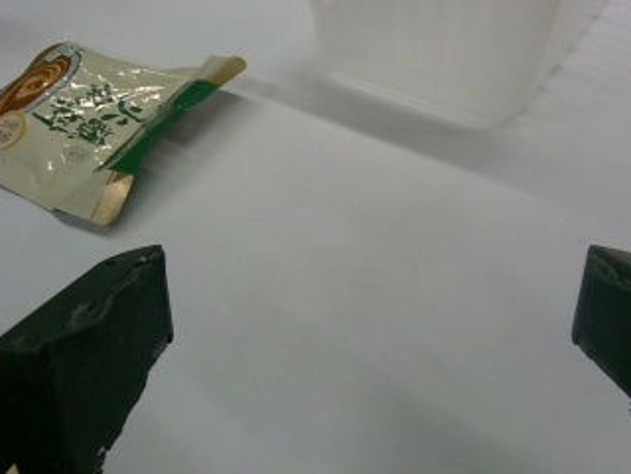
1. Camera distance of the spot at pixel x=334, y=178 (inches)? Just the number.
8.6
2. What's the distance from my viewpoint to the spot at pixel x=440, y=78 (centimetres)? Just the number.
22.1
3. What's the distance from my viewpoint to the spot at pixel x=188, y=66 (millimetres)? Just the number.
306
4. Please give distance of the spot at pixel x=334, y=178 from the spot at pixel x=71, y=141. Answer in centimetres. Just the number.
15.7
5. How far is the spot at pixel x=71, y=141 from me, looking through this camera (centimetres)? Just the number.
25.4
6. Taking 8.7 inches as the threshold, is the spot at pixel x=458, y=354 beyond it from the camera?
no
